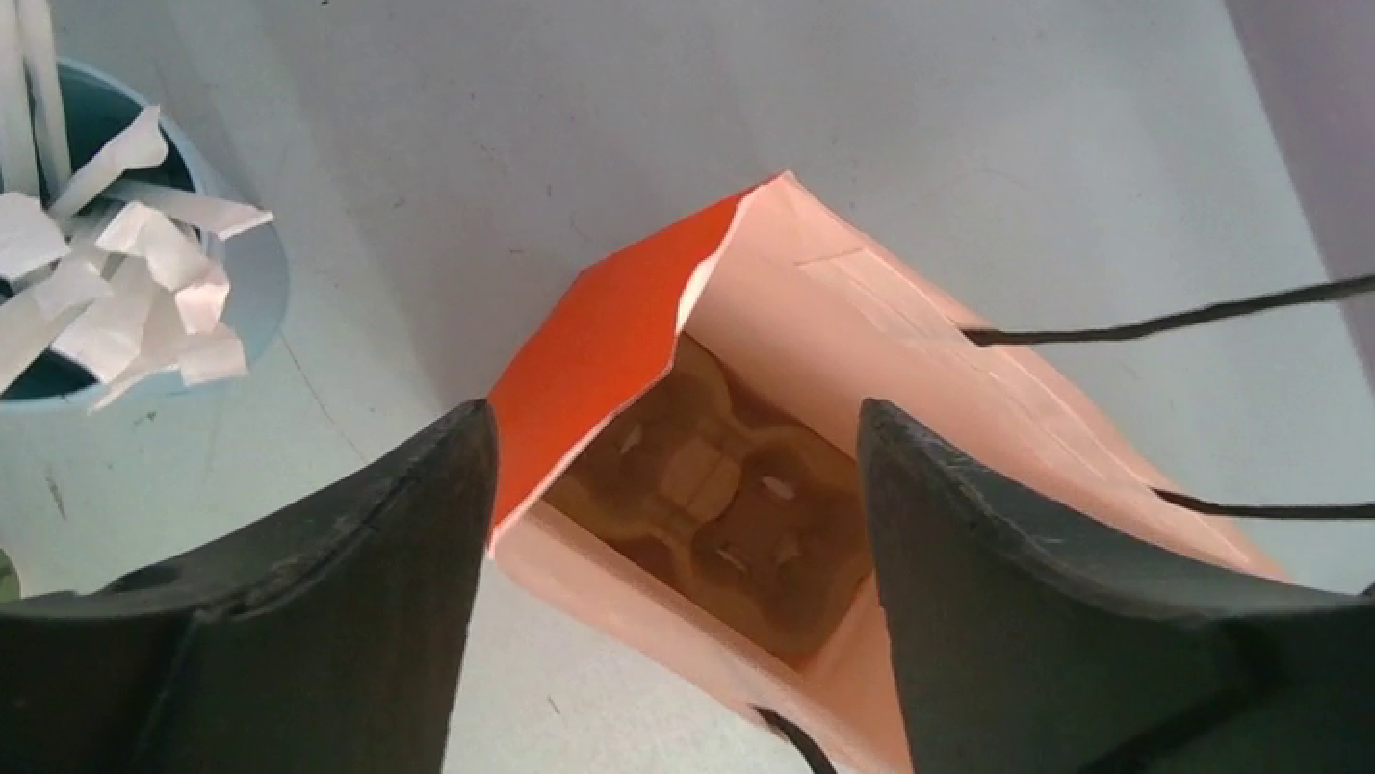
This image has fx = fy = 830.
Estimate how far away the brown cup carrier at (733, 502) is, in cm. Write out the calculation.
True size ≈ 10.9 cm
Edges: (671, 586), (795, 421)
Apparent size = sqrt((795 - 671)^2 + (586 - 421)^2) = 206 px
Distance from the camera = focal length * true size / apparent size = 830 * 10.9 / 206 = 43.9 cm
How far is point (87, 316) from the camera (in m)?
0.207
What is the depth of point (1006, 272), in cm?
52.6
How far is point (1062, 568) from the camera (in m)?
0.073
